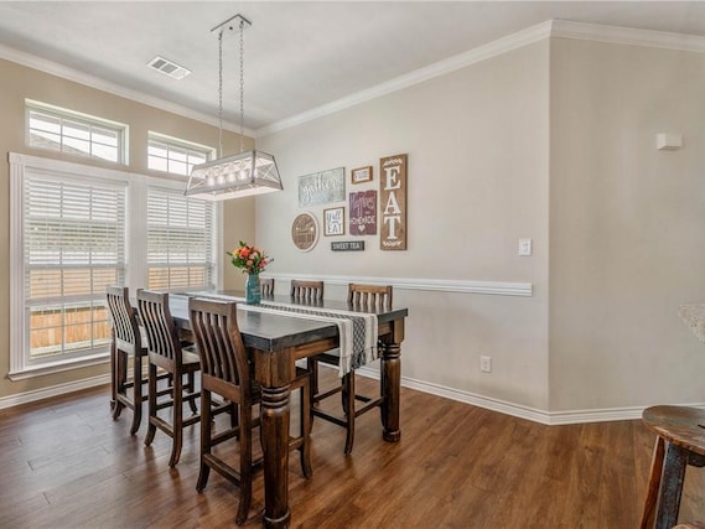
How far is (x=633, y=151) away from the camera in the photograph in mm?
2723

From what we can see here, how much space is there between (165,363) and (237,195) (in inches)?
54.6

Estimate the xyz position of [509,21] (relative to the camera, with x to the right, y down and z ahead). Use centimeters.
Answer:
(115, -177, 264)

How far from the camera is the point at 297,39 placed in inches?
114

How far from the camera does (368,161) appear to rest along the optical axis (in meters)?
3.77

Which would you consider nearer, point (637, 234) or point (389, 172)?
point (637, 234)

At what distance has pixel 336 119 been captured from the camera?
4.07 metres

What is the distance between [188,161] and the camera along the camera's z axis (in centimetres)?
441

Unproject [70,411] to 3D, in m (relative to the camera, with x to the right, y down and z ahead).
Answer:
(-2.25, 1.17, 2.99)

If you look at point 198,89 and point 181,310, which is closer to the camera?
point 181,310

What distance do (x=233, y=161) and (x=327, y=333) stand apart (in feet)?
5.15

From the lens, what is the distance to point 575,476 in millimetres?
2036

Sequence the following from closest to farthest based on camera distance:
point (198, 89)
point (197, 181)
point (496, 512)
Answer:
point (496, 512)
point (197, 181)
point (198, 89)

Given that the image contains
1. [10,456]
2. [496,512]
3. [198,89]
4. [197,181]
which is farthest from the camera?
[198,89]

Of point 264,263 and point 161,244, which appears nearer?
point 264,263

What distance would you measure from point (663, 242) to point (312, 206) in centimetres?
329

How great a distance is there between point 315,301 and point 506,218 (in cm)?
167

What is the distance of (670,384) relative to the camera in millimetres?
2780

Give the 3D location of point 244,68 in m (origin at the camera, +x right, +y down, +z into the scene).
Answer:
(-0.98, -1.78, 3.36)

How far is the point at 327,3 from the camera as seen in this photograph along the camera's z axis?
8.13 ft

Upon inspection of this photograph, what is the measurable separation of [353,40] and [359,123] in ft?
3.28

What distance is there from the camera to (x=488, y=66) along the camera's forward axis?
2984 mm

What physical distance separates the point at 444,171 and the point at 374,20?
1.29 m
